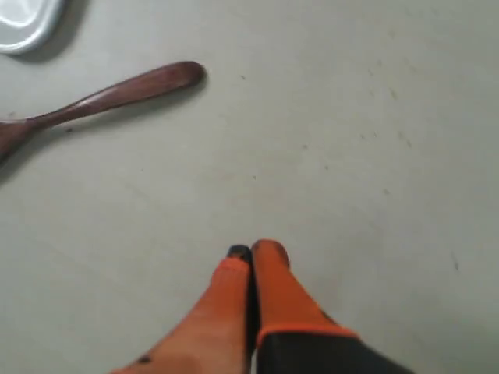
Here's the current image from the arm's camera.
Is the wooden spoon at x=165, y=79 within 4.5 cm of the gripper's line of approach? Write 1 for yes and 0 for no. 0
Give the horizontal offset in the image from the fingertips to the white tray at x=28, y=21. Left 13.2 cm
